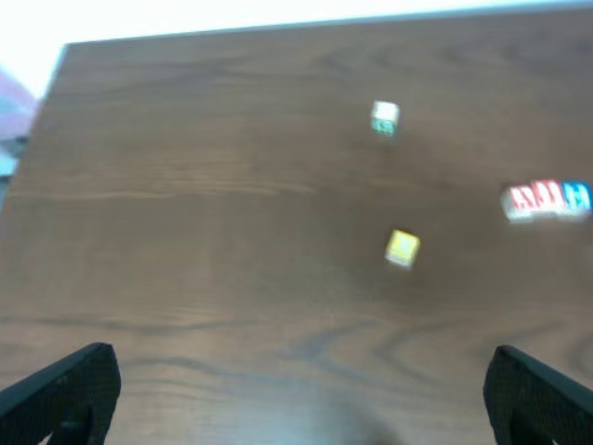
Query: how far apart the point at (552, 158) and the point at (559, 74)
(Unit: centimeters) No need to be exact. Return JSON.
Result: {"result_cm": 16}
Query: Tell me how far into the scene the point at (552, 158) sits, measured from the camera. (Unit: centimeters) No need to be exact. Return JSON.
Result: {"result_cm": 55}
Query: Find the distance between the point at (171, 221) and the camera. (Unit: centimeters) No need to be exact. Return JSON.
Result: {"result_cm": 59}
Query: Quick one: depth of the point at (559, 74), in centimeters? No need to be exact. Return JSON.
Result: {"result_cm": 60}
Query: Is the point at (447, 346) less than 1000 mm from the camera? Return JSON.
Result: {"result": true}
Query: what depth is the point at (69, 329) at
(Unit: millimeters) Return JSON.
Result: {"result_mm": 539}
